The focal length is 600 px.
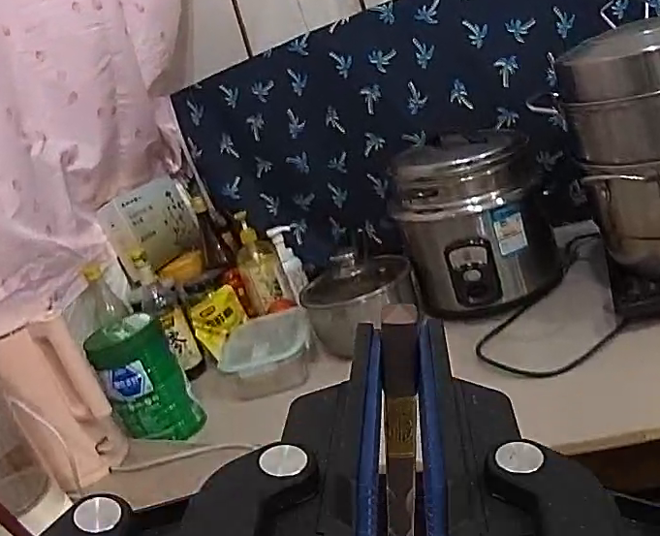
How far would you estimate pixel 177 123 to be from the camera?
1287mm

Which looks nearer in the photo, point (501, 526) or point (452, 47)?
point (501, 526)

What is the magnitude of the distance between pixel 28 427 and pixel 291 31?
939 millimetres

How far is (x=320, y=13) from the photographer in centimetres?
118.0

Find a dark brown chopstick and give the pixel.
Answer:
[400,523]

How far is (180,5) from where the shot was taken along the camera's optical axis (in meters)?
1.257

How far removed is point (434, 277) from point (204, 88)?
67.0cm

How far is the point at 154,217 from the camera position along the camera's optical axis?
120.7 centimetres

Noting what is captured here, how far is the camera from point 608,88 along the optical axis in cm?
64.1

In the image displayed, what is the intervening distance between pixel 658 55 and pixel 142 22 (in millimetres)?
979

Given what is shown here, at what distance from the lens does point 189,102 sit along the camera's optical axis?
126.1cm

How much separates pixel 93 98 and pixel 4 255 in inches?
14.43

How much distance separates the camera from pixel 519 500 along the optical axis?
66mm

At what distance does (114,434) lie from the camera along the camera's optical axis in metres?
0.806

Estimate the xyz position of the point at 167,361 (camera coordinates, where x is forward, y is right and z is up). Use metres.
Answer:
(0.849, -0.238, -0.138)

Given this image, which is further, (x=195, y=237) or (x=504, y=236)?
(x=195, y=237)

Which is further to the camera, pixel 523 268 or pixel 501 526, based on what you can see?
pixel 523 268

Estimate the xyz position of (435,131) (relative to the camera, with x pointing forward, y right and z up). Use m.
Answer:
(1.089, 0.196, 0.254)
